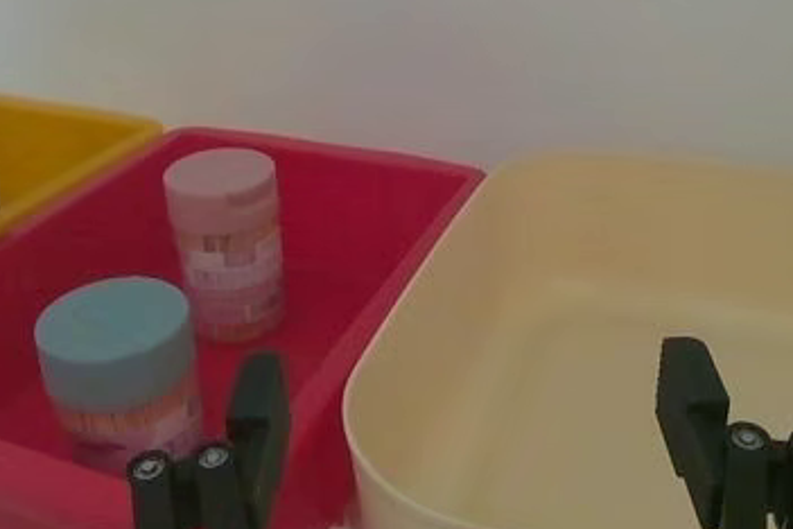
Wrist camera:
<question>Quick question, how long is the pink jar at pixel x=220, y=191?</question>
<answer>about 8.9 cm</answer>
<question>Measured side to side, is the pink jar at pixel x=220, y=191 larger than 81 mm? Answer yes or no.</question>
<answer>no</answer>
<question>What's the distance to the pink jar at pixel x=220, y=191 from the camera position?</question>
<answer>about 38.4 cm</answer>
